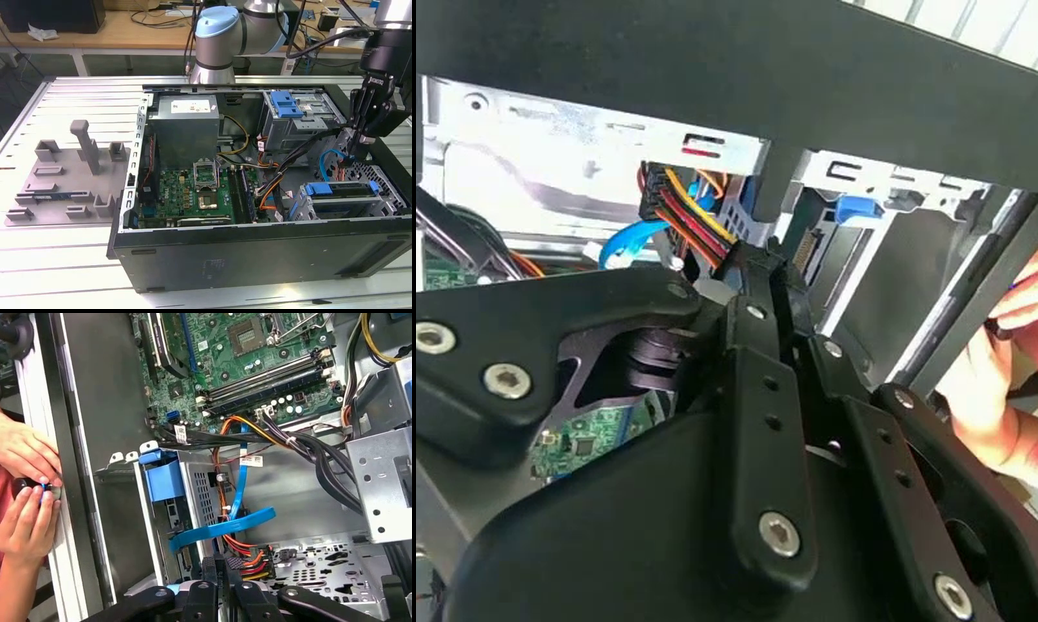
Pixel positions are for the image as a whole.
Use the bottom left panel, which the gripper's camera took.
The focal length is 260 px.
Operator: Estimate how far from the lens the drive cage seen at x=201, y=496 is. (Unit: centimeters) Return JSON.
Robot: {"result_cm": 22.9}
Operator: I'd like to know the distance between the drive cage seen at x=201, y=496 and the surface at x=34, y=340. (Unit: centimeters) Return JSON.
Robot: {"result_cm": 51.3}
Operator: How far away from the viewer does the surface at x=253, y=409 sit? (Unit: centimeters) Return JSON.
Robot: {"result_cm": 31.2}
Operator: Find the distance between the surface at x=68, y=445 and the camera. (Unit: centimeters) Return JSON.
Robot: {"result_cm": 22.0}
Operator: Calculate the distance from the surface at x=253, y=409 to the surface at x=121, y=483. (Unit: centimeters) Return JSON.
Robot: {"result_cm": 17.9}
